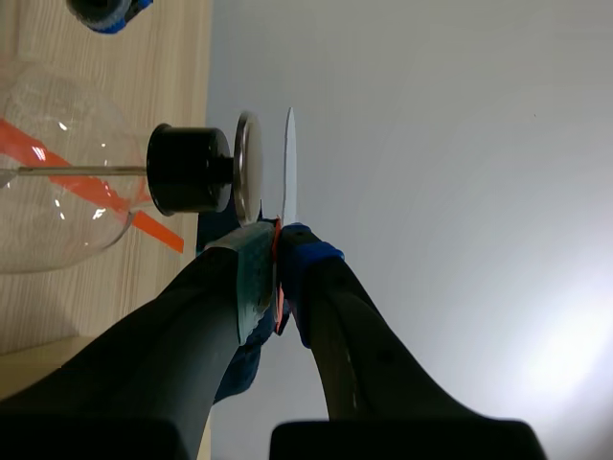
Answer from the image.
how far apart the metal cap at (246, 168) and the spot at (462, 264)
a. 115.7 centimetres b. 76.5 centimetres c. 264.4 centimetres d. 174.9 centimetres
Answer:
a
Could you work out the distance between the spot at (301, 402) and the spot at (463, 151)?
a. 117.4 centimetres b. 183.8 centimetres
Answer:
a
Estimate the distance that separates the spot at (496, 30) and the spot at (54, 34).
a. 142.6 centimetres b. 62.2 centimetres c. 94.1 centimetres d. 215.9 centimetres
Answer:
c
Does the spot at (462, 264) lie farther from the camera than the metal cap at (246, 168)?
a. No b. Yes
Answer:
b
